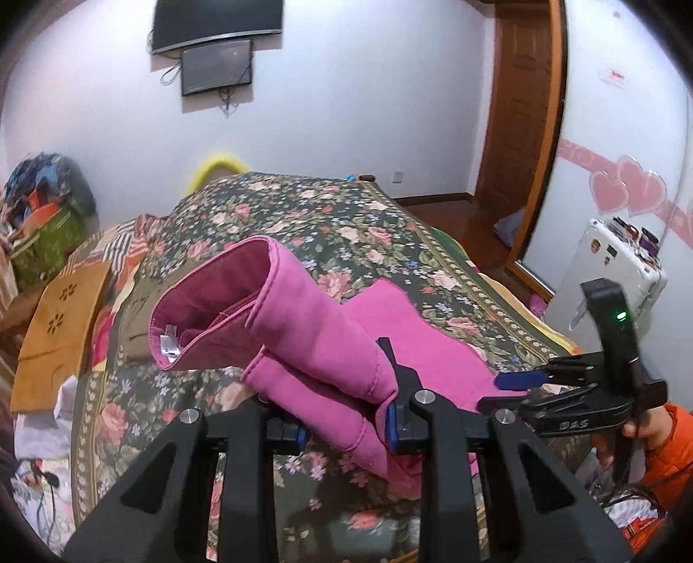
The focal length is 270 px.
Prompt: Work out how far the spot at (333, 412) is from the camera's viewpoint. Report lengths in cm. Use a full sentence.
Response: The range from the camera to the spot at (333, 412) is 7.8 cm.

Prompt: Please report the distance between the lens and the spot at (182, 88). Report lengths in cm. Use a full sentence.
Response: Seen from the camera, the spot at (182, 88) lies at a depth of 90.7 cm.

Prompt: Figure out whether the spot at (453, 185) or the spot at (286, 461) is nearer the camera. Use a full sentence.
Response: Of the spot at (286, 461) and the spot at (453, 185), the shallower in depth is the spot at (286, 461).

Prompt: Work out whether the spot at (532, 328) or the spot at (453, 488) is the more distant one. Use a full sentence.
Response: Comparing the spot at (532, 328) with the spot at (453, 488), the object at greater depth is the spot at (532, 328).

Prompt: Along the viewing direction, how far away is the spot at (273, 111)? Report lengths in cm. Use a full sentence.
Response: In this image, the depth of the spot at (273, 111) is roughly 127.5 cm.

